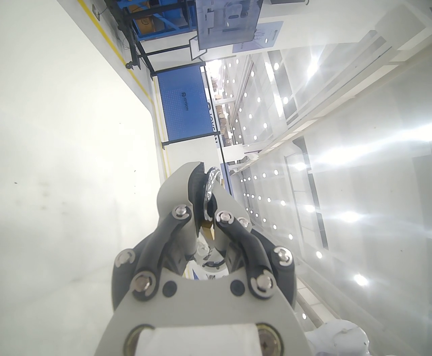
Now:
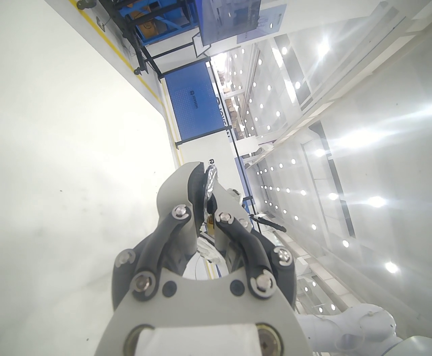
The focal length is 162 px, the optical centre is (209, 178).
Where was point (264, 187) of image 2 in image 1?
[247, 195]
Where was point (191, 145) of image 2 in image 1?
[179, 146]
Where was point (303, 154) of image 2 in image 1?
[285, 166]
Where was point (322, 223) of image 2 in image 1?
[299, 233]
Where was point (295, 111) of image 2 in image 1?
[281, 124]
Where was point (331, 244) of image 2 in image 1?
[305, 255]
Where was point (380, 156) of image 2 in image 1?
[356, 174]
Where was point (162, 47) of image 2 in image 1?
[157, 45]
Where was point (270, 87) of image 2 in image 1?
[259, 99]
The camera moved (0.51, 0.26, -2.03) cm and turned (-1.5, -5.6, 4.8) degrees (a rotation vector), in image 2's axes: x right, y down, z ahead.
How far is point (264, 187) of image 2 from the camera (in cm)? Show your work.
In image 1: (247, 195)
Lens distortion: small
Corrected for the turn = (247, 195) rotated by (1.5, 5.6, -4.8) degrees = (265, 187)
Disparity in x = 265 − 264 = 1 px, too small to triangulate
Depth by eye ≈ 685.2 cm
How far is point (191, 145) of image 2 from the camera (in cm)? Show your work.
In image 1: (179, 146)
Lens distortion: small
Corrected for the turn = (179, 146) rotated by (1.5, 5.6, -4.8) degrees = (192, 144)
Disparity in x = 192 − 191 = 1 px, too small to triangulate
Depth by eye ≈ 310.5 cm
